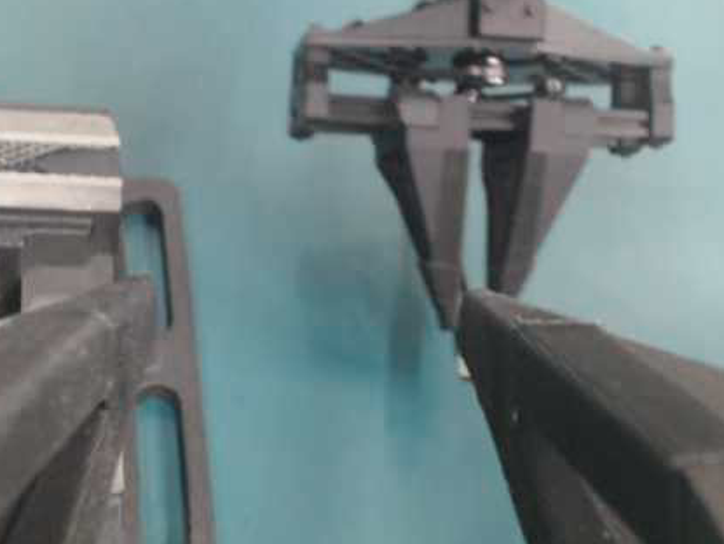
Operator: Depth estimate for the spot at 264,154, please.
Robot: 51.7cm or so.
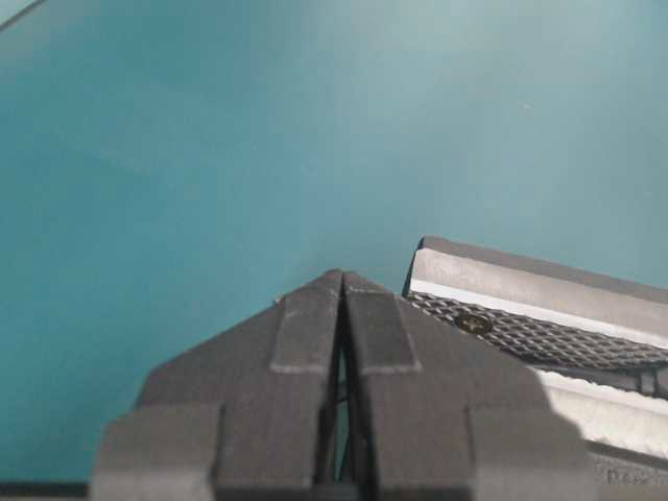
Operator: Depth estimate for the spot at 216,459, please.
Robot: 8.6cm or so.
